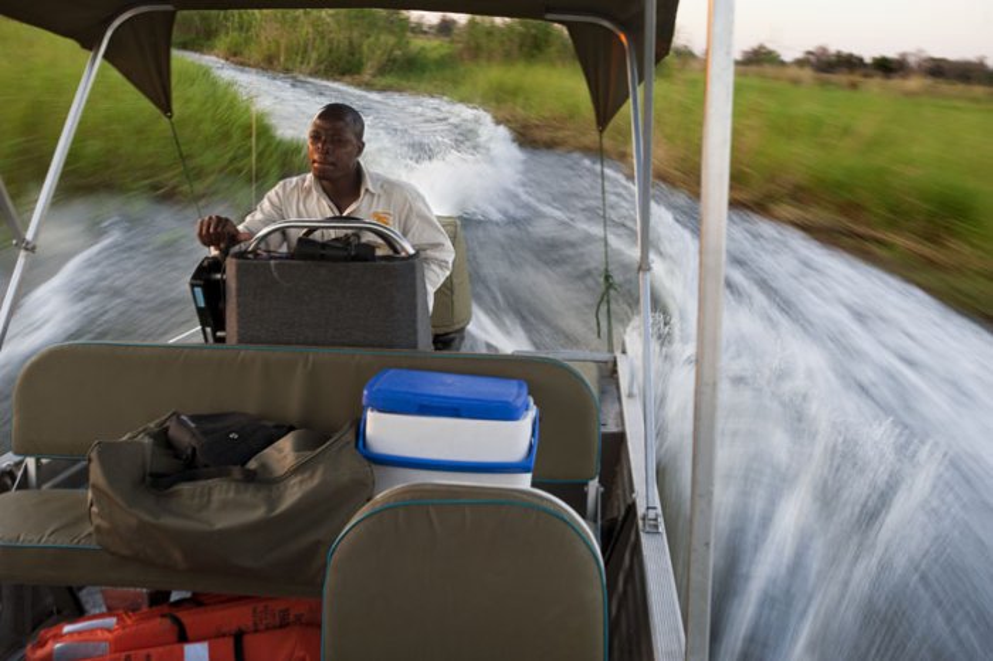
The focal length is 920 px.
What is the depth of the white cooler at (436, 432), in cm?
155.6
